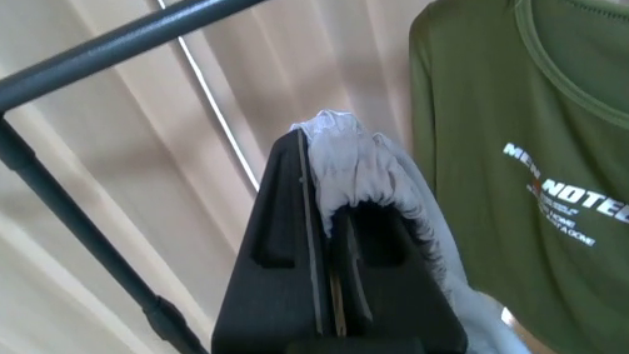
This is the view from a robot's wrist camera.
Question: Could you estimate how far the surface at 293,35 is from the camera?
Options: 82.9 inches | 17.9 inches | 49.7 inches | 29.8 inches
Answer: 17.9 inches

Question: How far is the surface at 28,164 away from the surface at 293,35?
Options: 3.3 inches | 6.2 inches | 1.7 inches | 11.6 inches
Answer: 11.6 inches

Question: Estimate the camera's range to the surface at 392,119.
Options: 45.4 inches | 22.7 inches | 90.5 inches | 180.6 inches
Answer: 22.7 inches

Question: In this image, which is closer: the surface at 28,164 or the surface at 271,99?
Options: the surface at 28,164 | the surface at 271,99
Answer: the surface at 28,164

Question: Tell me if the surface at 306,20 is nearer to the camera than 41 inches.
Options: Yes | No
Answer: Yes

